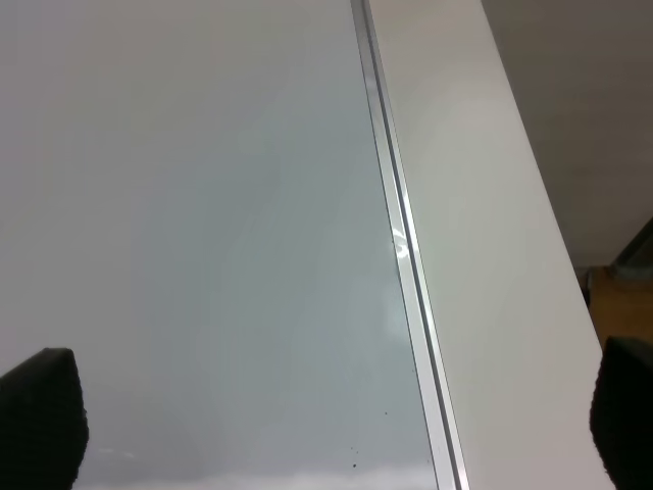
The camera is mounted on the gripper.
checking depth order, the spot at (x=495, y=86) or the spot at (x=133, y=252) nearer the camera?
the spot at (x=133, y=252)
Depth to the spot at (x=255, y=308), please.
395 millimetres
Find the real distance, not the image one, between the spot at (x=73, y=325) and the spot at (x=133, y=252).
61 millimetres
